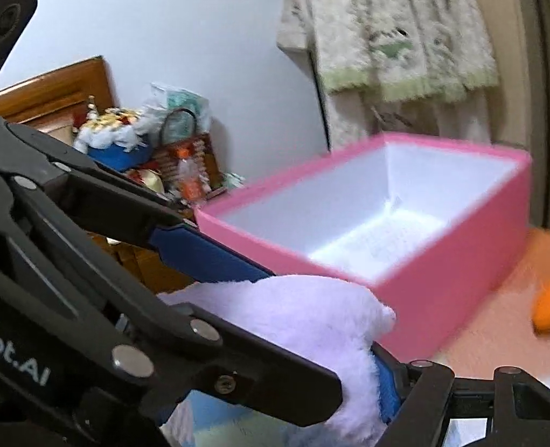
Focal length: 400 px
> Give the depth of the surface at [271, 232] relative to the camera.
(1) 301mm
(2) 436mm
(2)
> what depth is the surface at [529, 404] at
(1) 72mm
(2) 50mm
(1)
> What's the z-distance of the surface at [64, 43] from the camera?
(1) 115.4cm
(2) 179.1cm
(1)
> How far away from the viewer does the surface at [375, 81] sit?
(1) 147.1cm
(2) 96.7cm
(2)
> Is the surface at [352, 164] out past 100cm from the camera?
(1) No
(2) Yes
(1)
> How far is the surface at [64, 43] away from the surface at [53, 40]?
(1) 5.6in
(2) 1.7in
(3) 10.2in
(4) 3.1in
(2)
